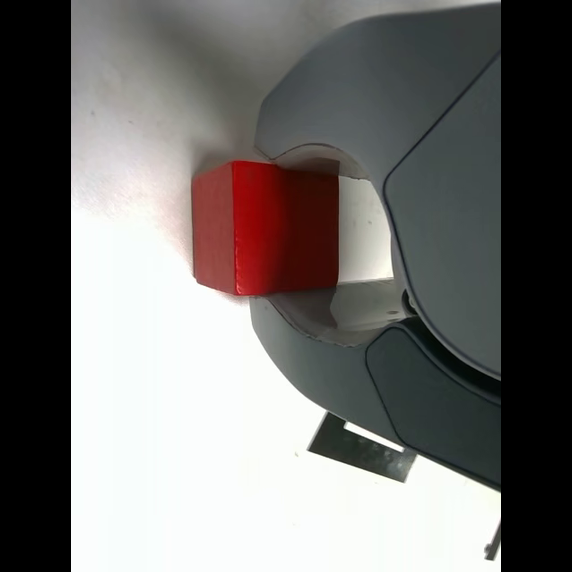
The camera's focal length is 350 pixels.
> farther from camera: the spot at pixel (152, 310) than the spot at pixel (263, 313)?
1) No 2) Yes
2
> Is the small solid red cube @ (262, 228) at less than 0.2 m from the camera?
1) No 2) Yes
2
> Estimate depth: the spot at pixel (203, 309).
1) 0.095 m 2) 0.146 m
2
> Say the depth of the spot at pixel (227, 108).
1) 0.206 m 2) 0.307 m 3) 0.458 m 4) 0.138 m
4
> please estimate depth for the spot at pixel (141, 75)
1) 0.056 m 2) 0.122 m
2
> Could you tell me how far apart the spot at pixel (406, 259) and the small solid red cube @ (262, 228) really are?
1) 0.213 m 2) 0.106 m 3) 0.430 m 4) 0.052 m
4
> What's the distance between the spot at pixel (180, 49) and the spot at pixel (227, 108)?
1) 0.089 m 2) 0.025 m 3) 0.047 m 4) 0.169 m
2
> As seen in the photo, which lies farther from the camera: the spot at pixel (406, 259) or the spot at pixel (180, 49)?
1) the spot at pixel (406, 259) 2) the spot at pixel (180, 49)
2
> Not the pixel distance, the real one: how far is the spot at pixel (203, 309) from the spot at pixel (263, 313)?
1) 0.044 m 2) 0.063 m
1
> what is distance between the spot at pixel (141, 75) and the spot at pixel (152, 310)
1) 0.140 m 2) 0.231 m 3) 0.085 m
3
